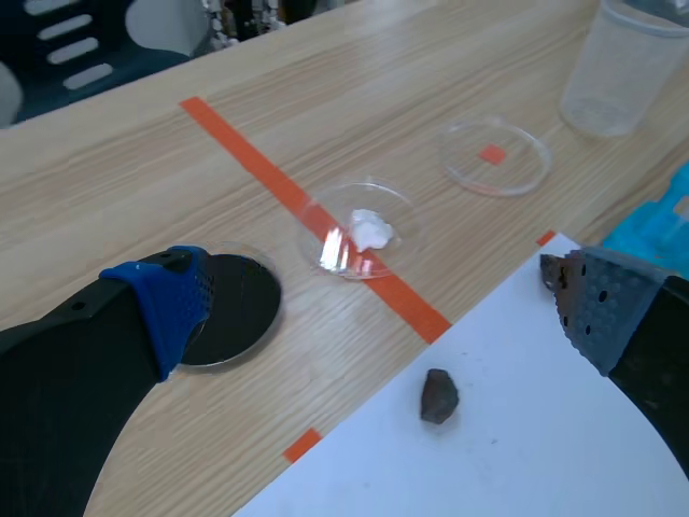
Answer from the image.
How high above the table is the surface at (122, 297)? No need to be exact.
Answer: 6in
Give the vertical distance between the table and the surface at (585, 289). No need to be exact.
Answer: 6in
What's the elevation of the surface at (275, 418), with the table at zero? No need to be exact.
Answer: 0in
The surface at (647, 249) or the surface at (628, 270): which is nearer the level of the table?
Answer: the surface at (647, 249)
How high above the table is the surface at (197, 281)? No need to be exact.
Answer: 6in
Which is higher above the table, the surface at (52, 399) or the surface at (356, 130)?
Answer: the surface at (52, 399)
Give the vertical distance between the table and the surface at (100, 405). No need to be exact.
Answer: 6in
